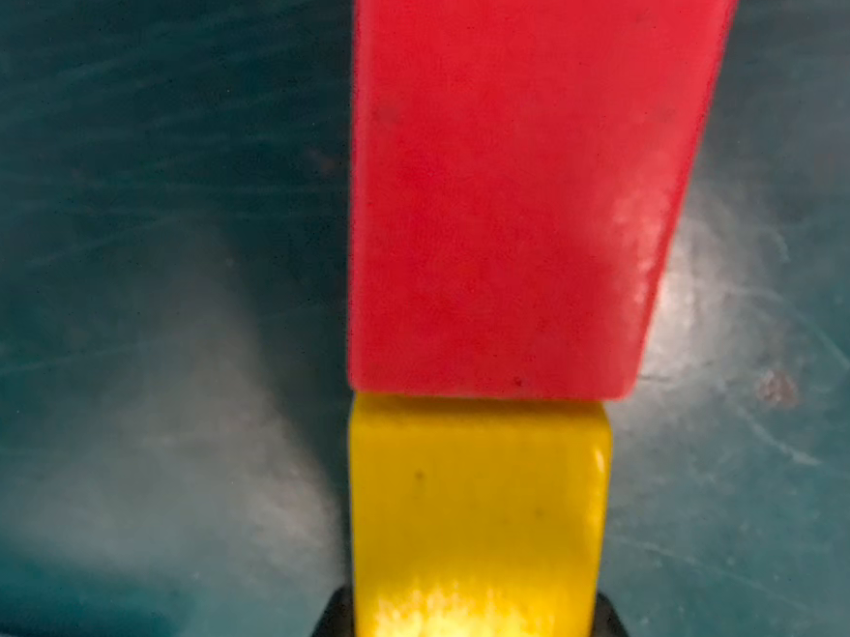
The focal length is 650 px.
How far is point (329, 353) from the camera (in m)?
0.08
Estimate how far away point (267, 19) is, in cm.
6.5
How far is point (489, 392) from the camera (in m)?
0.07
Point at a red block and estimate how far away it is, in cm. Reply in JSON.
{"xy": [539, 72], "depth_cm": 5.5}
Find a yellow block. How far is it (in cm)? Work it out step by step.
Pixel: (473, 506)
Endpoints: (354, 604), (592, 613)
Size in the image = √((592 - 354)² + (613 - 604)²) = 238 px
Actual size ≈ 2.8 cm
Distance = focal length × actual size / size in the image = 650 × 2.8 / 238 = 7.6 cm
